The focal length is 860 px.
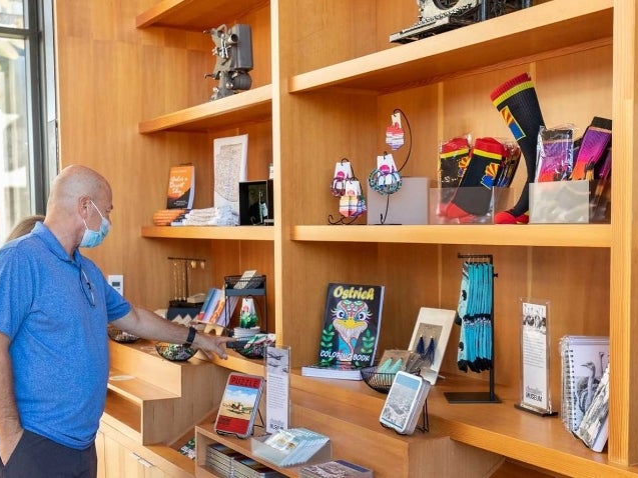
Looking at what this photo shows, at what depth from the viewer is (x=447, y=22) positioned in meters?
2.47

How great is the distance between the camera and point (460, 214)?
251cm

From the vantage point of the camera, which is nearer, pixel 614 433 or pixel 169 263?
pixel 614 433

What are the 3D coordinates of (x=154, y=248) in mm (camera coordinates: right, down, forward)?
(-919, 53, 4797)

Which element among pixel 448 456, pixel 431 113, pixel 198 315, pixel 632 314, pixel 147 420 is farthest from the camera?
pixel 198 315

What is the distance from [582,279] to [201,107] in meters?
2.10

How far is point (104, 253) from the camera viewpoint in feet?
15.2

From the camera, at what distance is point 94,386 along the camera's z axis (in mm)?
2902

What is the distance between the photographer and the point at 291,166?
321 cm

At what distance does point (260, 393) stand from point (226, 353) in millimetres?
699

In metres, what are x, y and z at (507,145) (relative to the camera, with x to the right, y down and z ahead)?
(0.56, -0.28, 2.54)

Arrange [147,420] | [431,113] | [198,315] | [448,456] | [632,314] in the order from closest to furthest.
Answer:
[632,314] < [448,456] < [431,113] < [147,420] < [198,315]

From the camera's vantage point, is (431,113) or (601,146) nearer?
(601,146)

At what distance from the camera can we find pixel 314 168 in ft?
10.7

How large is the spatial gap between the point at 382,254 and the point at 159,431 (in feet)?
4.16

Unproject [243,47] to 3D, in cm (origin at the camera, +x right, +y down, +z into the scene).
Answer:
(-34, -88, 393)

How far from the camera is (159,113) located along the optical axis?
478cm

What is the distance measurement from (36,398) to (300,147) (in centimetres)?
129

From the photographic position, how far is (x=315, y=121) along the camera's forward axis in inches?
128

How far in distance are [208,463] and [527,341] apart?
4.40 feet

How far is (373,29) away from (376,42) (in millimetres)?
53

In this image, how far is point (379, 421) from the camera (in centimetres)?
258

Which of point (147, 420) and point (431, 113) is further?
point (147, 420)
